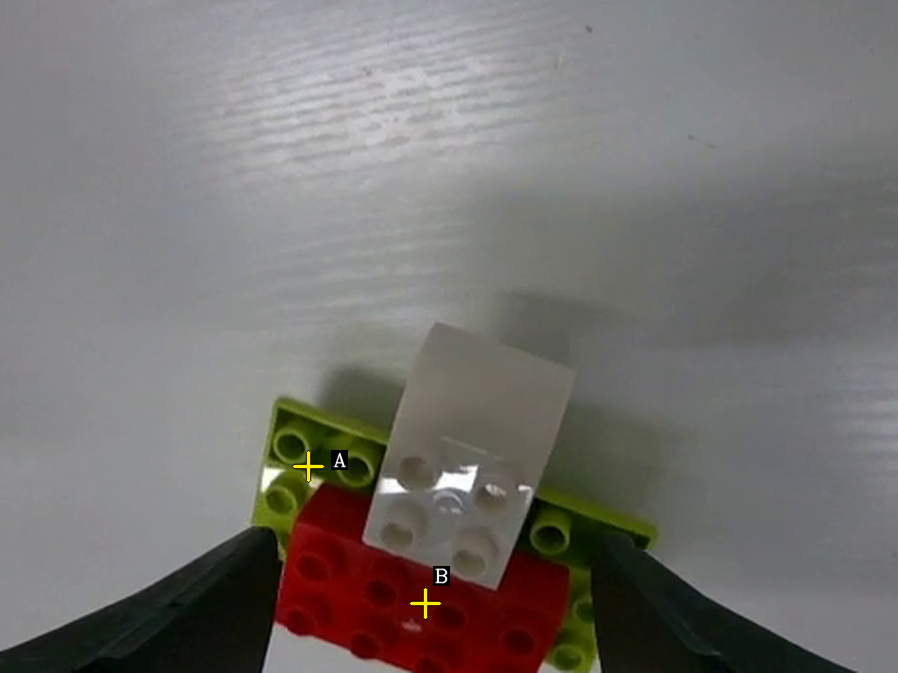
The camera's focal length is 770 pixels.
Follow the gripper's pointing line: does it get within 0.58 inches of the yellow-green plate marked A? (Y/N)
N
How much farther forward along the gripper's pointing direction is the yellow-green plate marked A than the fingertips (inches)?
1.4 inches
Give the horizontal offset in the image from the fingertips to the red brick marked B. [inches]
Left by 0.1 inches
